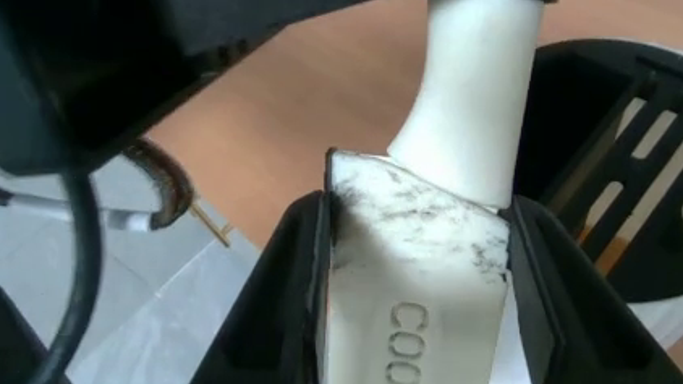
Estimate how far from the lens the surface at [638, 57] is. Its depth is about 0.256 meters.
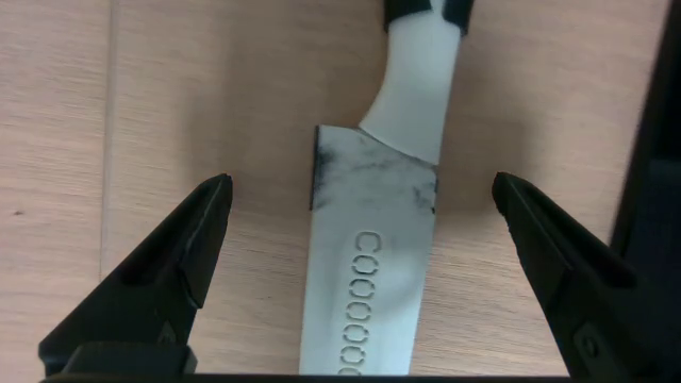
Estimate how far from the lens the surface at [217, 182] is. Its depth is about 0.114 meters.
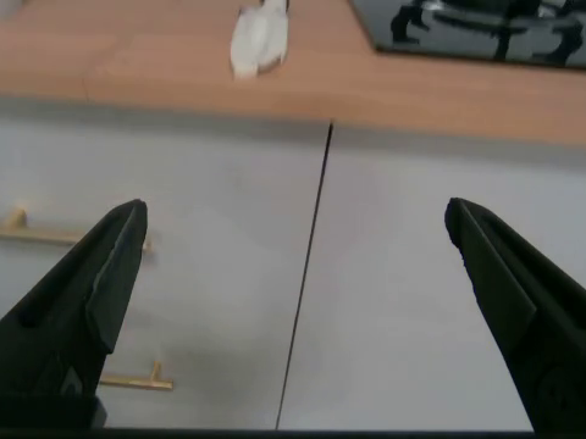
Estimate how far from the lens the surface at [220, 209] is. Its depth is about 0.320 meters.
